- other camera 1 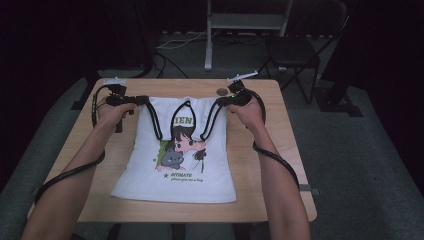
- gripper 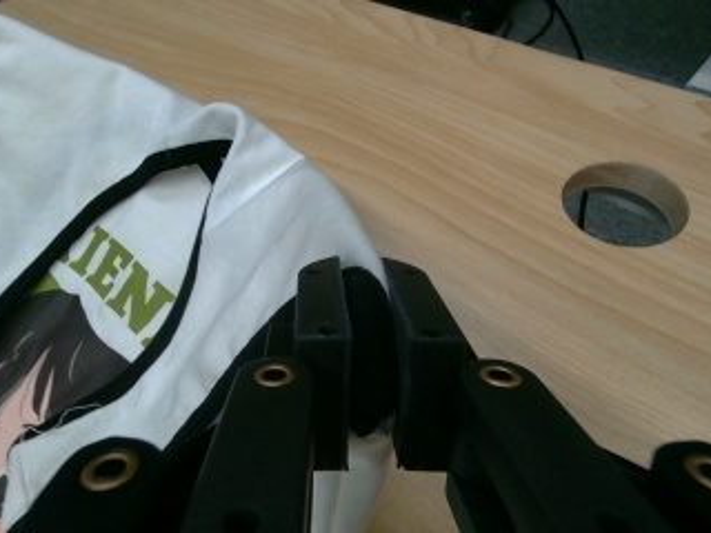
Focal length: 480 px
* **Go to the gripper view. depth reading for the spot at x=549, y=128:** 258 mm
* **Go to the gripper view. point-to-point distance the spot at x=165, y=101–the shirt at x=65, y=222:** 79 mm
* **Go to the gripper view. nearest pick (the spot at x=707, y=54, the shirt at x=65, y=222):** The shirt at x=65, y=222
